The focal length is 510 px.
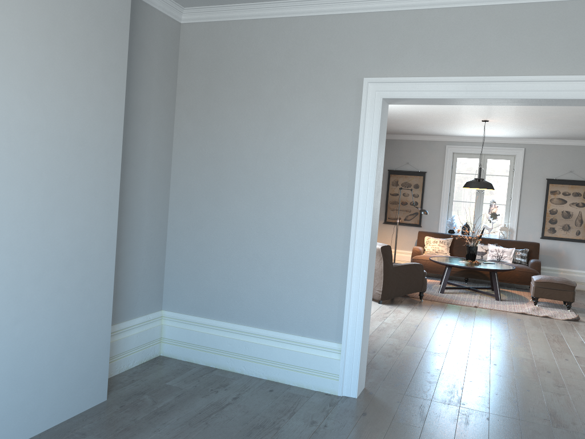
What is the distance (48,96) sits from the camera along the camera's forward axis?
2574mm

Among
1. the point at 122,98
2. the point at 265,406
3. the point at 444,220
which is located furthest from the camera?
the point at 444,220

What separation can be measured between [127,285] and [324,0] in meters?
2.46

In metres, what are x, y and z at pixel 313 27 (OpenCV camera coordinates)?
(0.15, -1.34, 3.60)

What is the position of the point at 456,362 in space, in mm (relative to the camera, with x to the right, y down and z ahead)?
(1447, 1295, 4480)

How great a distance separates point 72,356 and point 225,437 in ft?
3.21

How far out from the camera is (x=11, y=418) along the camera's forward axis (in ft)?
8.32

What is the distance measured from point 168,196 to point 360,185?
62.2 inches

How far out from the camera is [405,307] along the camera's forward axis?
664 centimetres

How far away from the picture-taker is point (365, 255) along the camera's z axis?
3474mm

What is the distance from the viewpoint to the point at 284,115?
3698 mm

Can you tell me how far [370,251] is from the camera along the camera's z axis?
3501 millimetres

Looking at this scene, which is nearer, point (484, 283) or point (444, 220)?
point (484, 283)

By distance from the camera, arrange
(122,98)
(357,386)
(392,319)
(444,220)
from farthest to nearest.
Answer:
1. (444,220)
2. (392,319)
3. (357,386)
4. (122,98)

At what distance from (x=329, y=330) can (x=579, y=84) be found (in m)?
2.22

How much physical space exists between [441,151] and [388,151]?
109 centimetres

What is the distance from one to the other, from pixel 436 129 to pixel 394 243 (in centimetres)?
257

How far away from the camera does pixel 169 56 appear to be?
12.8 ft

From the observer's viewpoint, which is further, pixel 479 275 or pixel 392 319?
pixel 479 275

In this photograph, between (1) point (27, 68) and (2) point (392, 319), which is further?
(2) point (392, 319)

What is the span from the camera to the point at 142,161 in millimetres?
3725

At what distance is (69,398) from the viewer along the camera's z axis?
9.48 ft

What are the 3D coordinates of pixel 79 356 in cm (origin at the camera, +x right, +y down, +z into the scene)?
(-123, 81, 293)
